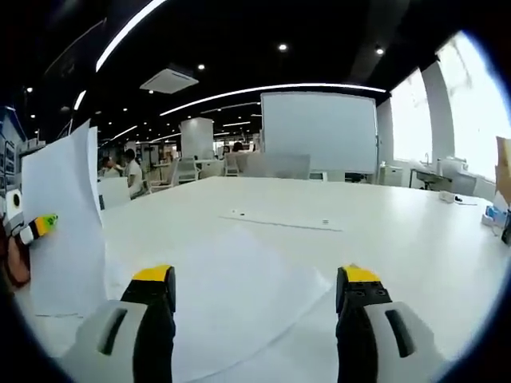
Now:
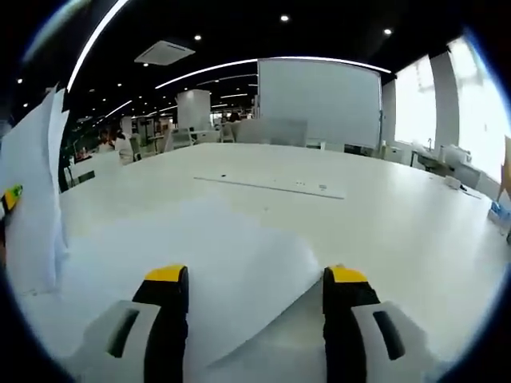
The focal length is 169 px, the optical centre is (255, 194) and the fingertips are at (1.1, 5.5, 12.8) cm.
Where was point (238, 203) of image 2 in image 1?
[260, 238]
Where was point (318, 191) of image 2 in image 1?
[323, 225]
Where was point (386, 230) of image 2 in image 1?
[391, 254]
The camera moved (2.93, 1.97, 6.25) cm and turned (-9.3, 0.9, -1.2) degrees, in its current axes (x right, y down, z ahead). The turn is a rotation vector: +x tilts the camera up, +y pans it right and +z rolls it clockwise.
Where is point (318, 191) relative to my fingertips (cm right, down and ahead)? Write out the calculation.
Match in image 1: (323, 225)
Lens distortion: small
Without the rotation = (323, 225) rotated by (9.3, -0.9, 1.2) degrees = (318, 198)
Disparity in y = 198 - 191 = 7 px, too small to triangulate
Depth by eye ≈ 28.4 cm
Right of the camera ≈ 11.2 cm
Down from the camera ≈ -0.6 cm
From the fingertips = (right, down, depth) - fingertips = (11.2, -0.6, 28.4) - (1.1, 5.5, 12.8) = (10.1, -6.1, 15.6) cm
Between the fingers? no
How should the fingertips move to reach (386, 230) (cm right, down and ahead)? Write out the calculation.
Match in image 1: (391, 254)
Lens distortion: too large to triangulate
Depth by eye ≈ 16.4 cm
Right of the camera ≈ 16.6 cm
Down from the camera ≈ 4.7 cm
From the fingertips = (right, down, depth) - fingertips = (16.6, 4.7, 16.4) - (1.1, 5.5, 12.8) = (15.5, -0.8, 3.6) cm
Between the fingers? no
